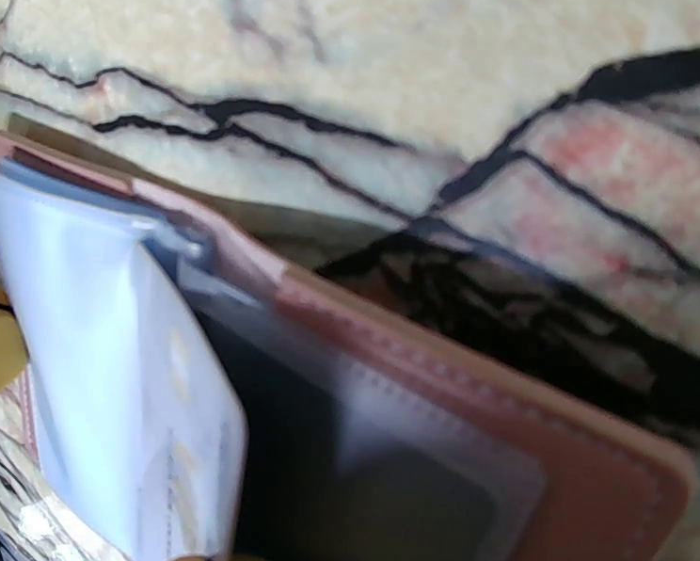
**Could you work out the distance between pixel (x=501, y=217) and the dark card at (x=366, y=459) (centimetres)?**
roughly 3.5 cm

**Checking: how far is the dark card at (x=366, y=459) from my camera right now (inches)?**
Its depth is about 3.2 in.

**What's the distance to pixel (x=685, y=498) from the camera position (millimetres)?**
It's about 60 mm away.

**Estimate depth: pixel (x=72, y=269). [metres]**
Estimated at 0.116 m.

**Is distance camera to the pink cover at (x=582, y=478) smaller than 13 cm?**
yes

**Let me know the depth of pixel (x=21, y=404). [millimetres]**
Pixel (x=21, y=404) sits about 178 mm away.

